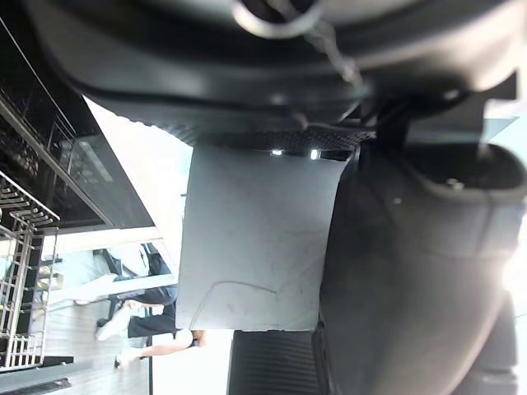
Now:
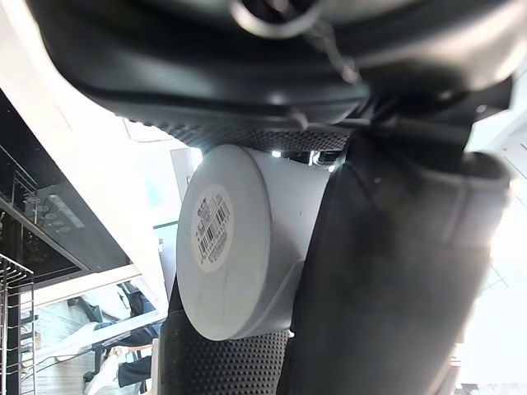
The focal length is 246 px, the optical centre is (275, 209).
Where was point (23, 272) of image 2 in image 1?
[49, 217]
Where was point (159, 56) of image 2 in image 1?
on the gripper
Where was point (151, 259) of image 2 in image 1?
[173, 226]
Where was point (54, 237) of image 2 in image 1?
[83, 188]
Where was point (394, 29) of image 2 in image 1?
on the gripper
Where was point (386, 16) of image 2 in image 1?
on the gripper
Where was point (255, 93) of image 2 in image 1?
on the gripper
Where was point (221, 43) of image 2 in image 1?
on the gripper
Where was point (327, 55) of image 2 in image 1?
on the gripper
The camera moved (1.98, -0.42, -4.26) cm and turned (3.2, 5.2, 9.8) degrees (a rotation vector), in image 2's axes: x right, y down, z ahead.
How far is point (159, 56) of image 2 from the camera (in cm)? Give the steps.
Match in image 1: it moves with the camera, so can't triangulate
Estimated depth ≈ 4.2 cm
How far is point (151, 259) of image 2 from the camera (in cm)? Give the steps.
Match in image 1: (173, 226)
Lens distortion: small
Corrected for the turn = (173, 226) rotated by (-3.2, -5.2, -9.8) degrees = (151, 261)
Shift in y = 261 − 259 = 2 px, too small to triangulate
Estimated depth ≈ 69.3 cm
